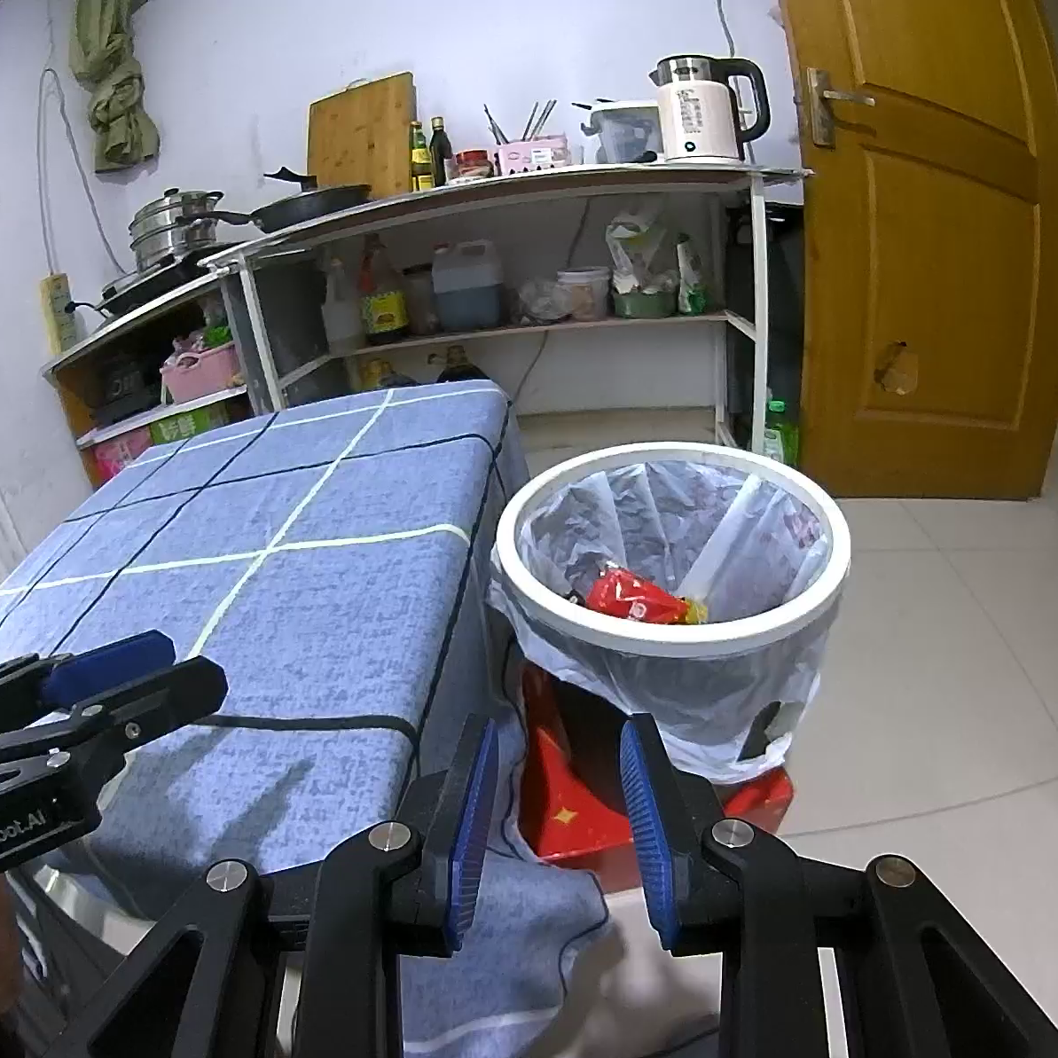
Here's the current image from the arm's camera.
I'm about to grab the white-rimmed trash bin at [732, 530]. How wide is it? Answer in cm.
23.0 centimeters
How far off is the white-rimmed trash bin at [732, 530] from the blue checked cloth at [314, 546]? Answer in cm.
32.4 centimeters
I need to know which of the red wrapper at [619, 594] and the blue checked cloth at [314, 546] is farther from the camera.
the red wrapper
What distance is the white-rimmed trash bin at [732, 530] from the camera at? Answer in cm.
43.7 centimeters
